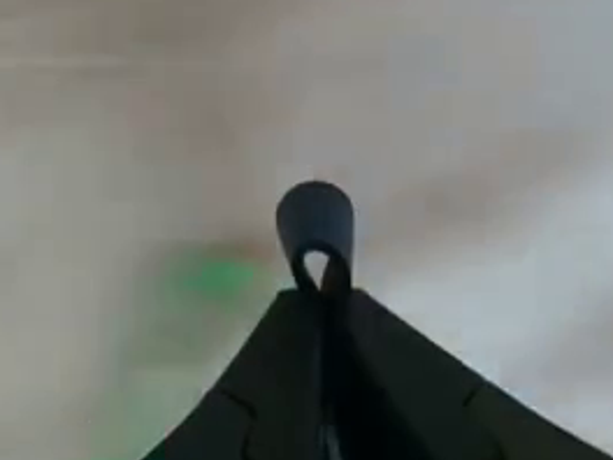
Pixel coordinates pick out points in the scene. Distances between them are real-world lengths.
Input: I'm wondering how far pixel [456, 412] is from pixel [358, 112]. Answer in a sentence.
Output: The distance is about 8.2 cm.
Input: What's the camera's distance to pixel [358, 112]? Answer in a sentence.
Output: It's roughly 14.2 cm from the lens.
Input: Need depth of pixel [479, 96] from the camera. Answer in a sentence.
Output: I'd estimate 14.8 cm.
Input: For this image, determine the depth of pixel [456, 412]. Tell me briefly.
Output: 7.0 cm from the camera.
